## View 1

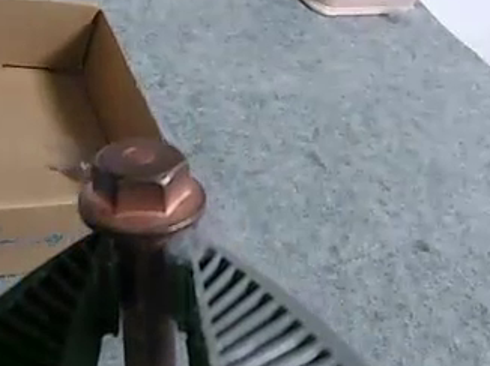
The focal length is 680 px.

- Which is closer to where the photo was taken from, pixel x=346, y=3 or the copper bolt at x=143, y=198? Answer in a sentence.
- Weighing pixel x=346, y=3 against the copper bolt at x=143, y=198 for camera distance, the nearer is the copper bolt at x=143, y=198.
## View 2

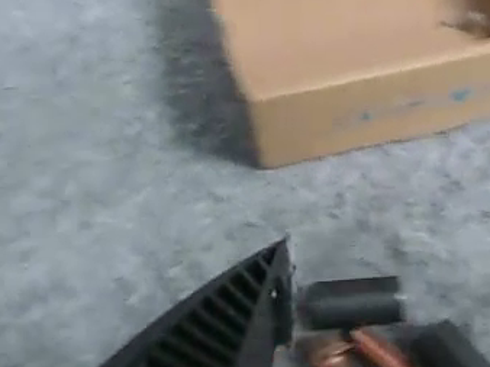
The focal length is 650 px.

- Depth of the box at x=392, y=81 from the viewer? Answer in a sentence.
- In camera coordinates, the box at x=392, y=81 has a depth of 259 millimeters.
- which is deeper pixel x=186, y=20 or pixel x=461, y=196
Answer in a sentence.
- Of the pair pixel x=186, y=20 and pixel x=461, y=196, the one farther out is pixel x=186, y=20.
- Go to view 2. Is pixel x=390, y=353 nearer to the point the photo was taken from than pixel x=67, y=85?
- Yep.
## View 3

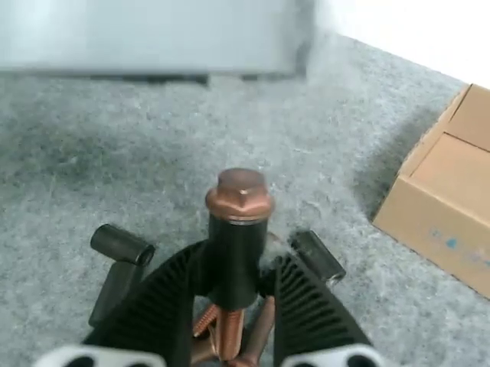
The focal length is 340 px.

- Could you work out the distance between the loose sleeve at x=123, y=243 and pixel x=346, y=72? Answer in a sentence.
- A string stretched from the loose sleeve at x=123, y=243 to pixel x=346, y=72 would measure 312 millimeters.
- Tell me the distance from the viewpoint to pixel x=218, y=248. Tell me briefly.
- Along the camera's viewing axis, pixel x=218, y=248 is 108 millimeters out.
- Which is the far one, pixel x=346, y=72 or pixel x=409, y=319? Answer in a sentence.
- Given pixel x=346, y=72 and pixel x=409, y=319, the farther one from the lens is pixel x=346, y=72.
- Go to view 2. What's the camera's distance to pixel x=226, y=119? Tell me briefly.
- Along the camera's viewing axis, pixel x=226, y=119 is 314 millimeters out.
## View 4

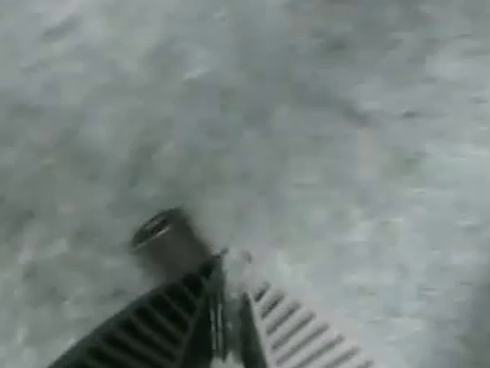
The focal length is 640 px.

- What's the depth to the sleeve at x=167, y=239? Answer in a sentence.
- The distance between the lens and the sleeve at x=167, y=239 is 211 millimeters.
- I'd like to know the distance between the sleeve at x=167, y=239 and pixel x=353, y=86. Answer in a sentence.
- Pixel x=353, y=86 lies at a distance from the sleeve at x=167, y=239 of about 77 millimeters.
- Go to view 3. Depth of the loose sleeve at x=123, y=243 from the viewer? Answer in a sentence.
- Seen from the camera, the loose sleeve at x=123, y=243 lies at a depth of 208 millimeters.
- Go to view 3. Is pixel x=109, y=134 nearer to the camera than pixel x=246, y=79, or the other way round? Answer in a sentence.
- Weighing pixel x=246, y=79 against pixel x=109, y=134 for camera distance, the nearer is pixel x=109, y=134.
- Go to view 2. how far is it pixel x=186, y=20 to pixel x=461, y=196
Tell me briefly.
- The 3D distance between pixel x=186, y=20 and pixel x=461, y=196 comes to 173 millimeters.
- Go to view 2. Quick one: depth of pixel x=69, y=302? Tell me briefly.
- In camera coordinates, pixel x=69, y=302 has a depth of 273 millimeters.
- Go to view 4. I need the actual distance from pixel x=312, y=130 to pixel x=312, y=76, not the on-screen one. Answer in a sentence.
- A straight line from pixel x=312, y=130 to pixel x=312, y=76 would be 17 millimeters long.
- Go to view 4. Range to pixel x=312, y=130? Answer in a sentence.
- The estimated depth of pixel x=312, y=130 from the camera is 195 millimeters.
